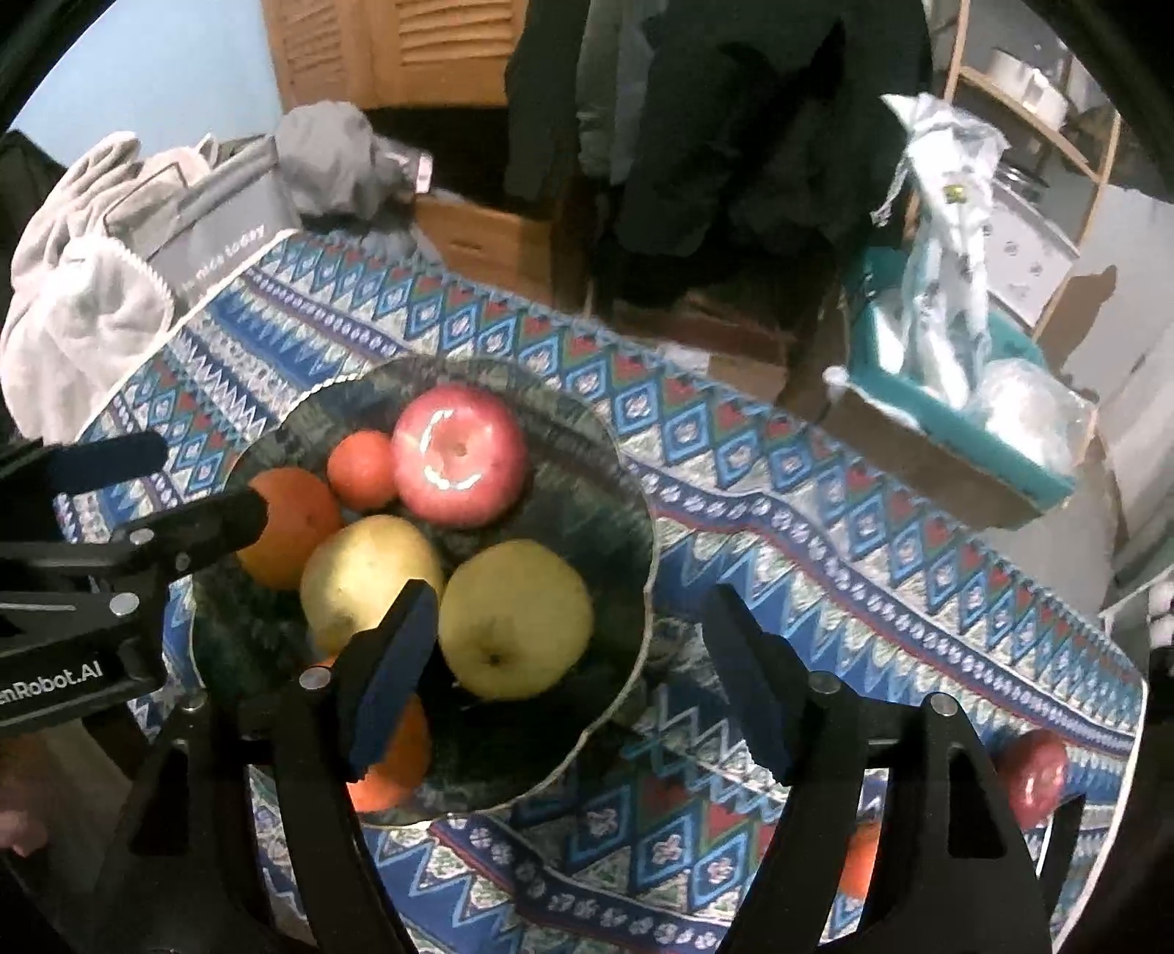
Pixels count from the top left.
> With sorted(objs, key=lambda o: -o.x), would the yellow fruit @ (367, 580) appear after or before a detection at the image's centre column?
a. before b. after
b
> If the image were displayed upside down on a monitor, which of the green-yellow mango or the red apple would a viewer see further down the screen?
a. the red apple b. the green-yellow mango
a
> If only the right half of the picture were kept, would the yellow fruit @ (367, 580) be cropped out?
a. no b. yes
b
> If a gradient fades the image to black at its top edge, which of the red apple or the green-yellow mango would be dimmed more?
a. the red apple b. the green-yellow mango
a
